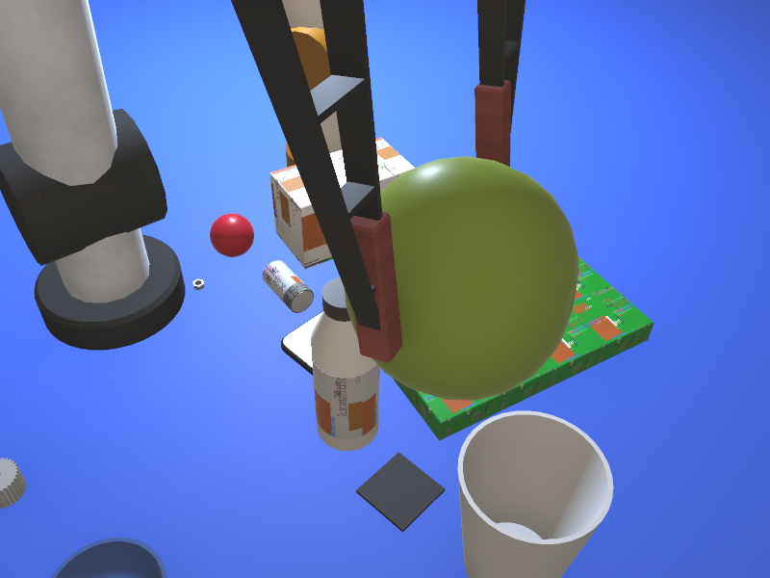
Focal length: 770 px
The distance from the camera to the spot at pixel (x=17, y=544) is 537 mm.
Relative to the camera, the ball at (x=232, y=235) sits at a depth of 732 mm.
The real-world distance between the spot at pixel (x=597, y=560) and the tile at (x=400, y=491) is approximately 146 mm.
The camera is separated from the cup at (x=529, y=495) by 530 mm.
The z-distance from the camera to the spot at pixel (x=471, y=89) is 1012 mm.
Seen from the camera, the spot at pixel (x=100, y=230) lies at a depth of 604 mm.
